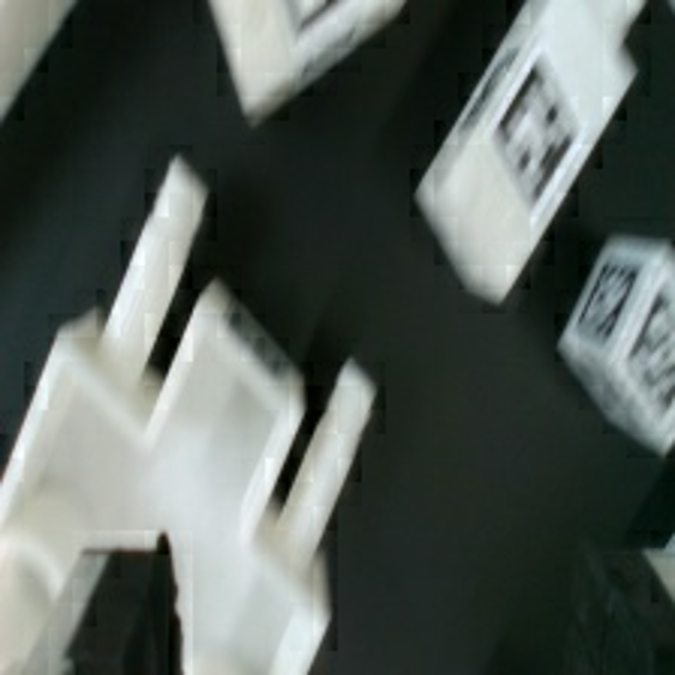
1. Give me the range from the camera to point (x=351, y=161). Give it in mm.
181 mm
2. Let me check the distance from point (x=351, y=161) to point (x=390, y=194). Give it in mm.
17 mm
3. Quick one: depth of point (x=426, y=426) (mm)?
192 mm
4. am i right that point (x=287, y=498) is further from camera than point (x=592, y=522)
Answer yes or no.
No
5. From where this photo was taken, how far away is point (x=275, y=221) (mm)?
180 mm
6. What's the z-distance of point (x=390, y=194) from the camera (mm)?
184 mm
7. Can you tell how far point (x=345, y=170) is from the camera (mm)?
181 mm
